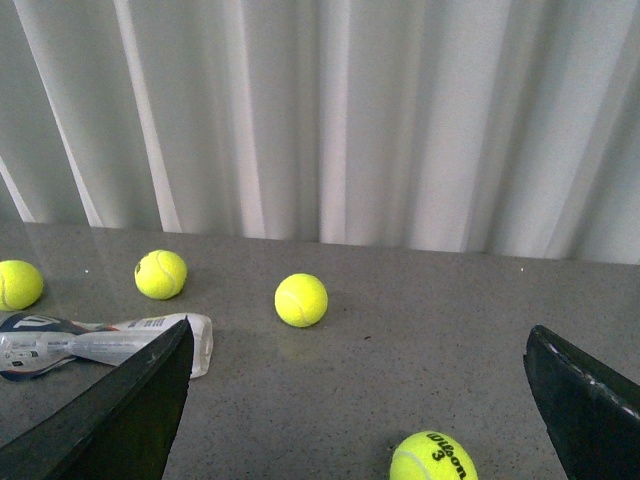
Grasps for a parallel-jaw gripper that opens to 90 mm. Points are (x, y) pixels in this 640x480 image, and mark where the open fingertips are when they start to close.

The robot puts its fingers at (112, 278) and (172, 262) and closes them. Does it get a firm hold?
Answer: No

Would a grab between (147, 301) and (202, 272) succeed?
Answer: No

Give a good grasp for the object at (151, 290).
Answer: [[131, 287], [192, 265]]

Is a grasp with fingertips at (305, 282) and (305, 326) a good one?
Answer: Yes

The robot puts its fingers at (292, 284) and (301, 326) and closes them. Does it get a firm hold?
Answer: Yes

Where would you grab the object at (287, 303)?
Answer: [[271, 308], [332, 297]]

